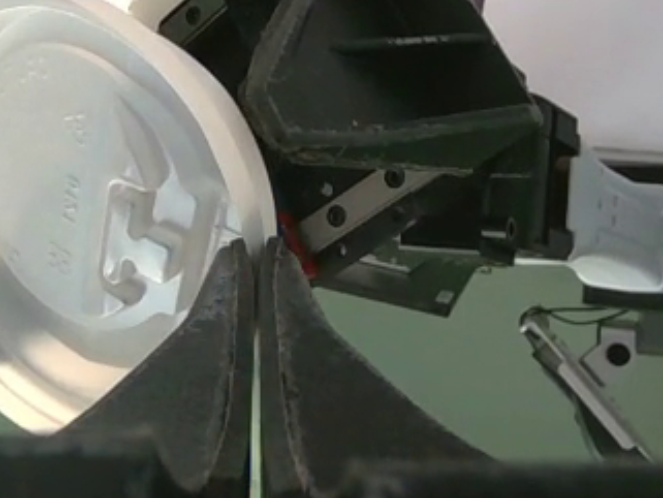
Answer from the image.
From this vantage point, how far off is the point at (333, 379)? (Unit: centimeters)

around 9.2 cm

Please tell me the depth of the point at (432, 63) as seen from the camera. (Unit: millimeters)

around 199 mm

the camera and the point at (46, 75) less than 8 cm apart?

nope

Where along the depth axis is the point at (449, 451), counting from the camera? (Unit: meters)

around 0.076 m

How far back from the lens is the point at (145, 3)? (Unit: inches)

around 11.1 in

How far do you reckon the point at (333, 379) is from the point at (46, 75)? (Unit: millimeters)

around 98 mm

